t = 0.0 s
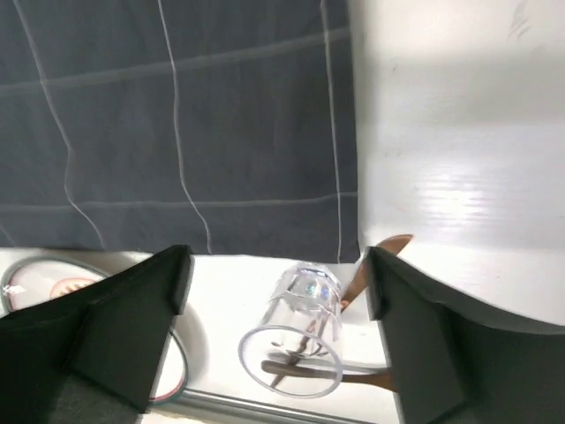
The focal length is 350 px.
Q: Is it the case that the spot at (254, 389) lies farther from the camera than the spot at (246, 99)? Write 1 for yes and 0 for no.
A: 1
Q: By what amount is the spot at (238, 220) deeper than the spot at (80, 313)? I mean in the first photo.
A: 15.8 centimeters
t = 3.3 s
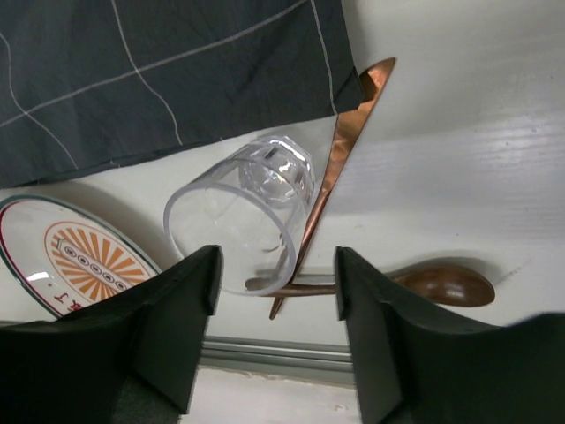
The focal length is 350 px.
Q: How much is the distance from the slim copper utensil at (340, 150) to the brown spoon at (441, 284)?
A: 10.0 centimeters
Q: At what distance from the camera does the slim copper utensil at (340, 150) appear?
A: 18.8 centimeters
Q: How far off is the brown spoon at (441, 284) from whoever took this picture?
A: 20.4 centimeters
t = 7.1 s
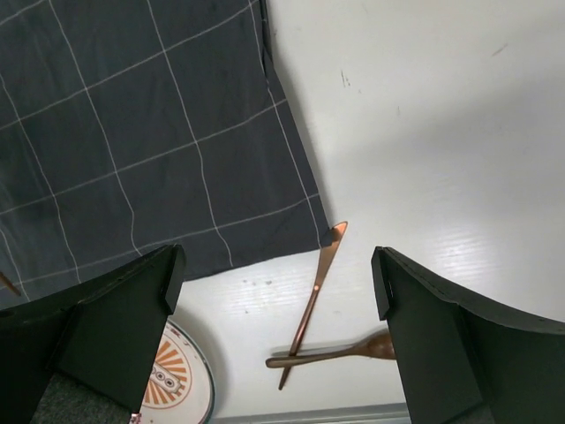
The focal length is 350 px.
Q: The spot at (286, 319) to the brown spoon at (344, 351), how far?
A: 6.9 centimeters
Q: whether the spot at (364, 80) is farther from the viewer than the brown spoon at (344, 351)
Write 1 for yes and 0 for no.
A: 0
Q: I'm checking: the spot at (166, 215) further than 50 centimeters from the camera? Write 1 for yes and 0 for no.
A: 0
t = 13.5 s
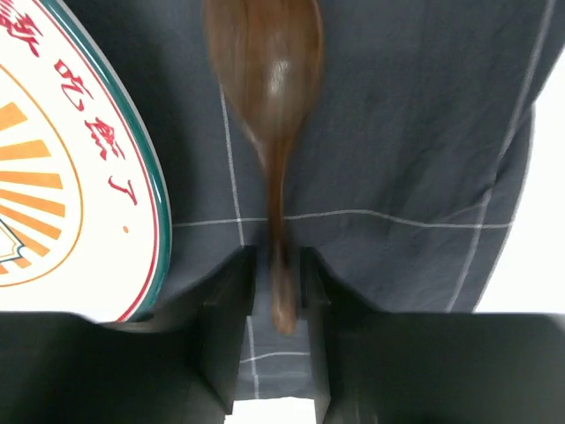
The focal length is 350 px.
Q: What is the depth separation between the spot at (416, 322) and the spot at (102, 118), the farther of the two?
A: 7.3 centimeters
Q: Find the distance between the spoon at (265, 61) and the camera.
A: 10.6 centimeters
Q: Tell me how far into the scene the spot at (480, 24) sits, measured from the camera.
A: 10.4 centimeters
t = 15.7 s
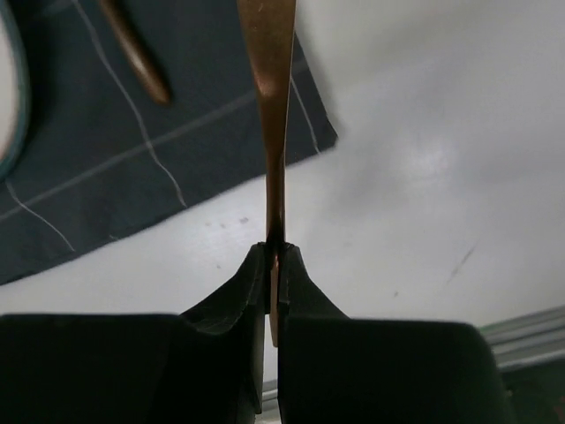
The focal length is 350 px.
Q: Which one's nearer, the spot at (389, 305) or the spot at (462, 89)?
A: the spot at (462, 89)
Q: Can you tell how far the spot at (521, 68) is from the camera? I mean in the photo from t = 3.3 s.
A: 14.3 centimeters
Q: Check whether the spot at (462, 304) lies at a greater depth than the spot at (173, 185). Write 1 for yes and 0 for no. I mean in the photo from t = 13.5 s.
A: 1
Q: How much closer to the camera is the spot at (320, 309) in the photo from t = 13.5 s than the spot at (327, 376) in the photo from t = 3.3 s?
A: 23.3 centimeters
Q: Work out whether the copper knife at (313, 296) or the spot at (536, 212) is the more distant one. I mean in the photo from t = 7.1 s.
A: the copper knife at (313, 296)
